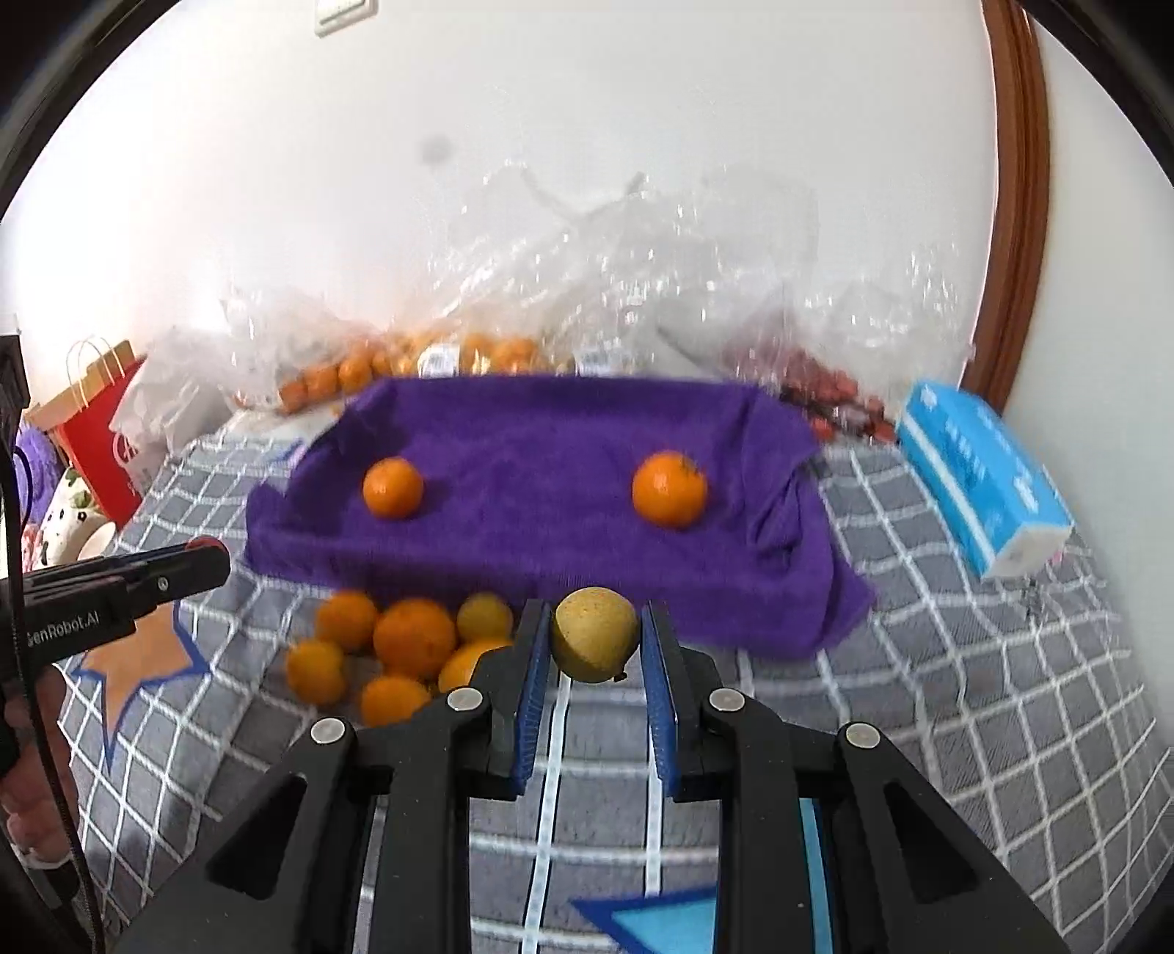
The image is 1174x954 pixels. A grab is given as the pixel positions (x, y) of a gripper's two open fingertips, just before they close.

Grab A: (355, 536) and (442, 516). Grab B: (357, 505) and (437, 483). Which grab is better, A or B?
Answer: B

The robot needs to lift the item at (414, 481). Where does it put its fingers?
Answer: [[351, 526], [446, 481]]

